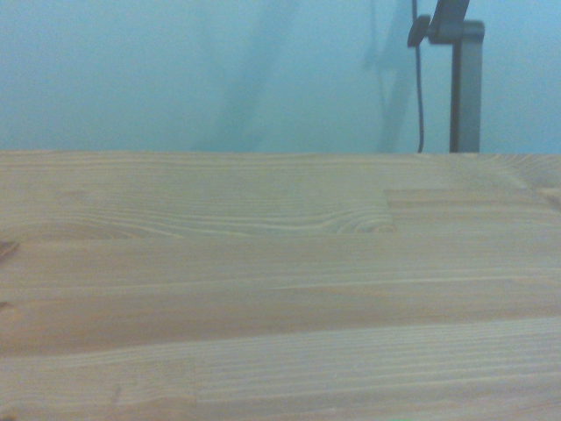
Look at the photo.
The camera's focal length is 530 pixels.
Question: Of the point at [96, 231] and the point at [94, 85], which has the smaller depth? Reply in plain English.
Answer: The point at [96, 231] is the nearer one.

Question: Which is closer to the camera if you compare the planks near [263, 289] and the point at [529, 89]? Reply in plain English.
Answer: The planks near [263, 289], I think.

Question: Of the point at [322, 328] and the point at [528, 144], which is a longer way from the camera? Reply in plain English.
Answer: The point at [528, 144] is the farther one.

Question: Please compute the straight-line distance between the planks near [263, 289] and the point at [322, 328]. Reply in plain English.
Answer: I get 0.049 metres.

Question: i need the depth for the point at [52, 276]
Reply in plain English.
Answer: Approximately 0.360 metres.

